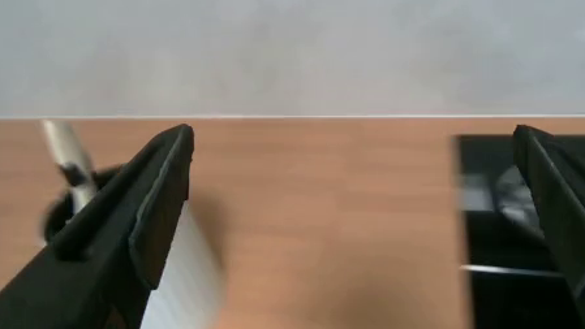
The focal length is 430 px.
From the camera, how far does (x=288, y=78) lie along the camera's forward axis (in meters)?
0.916

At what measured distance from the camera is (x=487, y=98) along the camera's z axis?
2.763ft

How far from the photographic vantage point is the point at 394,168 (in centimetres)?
75.0

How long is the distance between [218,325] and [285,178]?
0.951ft

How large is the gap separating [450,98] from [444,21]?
16.8cm

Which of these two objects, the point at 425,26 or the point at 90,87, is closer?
the point at 425,26

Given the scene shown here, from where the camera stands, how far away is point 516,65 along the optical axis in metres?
0.784

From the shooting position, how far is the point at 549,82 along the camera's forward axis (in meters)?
0.793

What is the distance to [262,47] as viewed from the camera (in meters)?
0.880

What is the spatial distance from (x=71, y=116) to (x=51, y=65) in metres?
0.135

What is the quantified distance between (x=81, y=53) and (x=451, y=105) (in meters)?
0.837

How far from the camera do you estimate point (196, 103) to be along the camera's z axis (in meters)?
1.024

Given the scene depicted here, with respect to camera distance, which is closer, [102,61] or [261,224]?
[261,224]

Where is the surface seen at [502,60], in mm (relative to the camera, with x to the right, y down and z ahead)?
(403, -201, 784)

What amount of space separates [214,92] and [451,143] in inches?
21.10

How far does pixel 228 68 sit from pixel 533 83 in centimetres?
62.9

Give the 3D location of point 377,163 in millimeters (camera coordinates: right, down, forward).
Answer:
(155, -3, 772)

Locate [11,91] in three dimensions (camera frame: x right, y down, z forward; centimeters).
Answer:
(-72.1, -18.9, 113.9)

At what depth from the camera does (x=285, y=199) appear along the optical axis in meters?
0.731

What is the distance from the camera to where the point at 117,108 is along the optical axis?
1092 mm
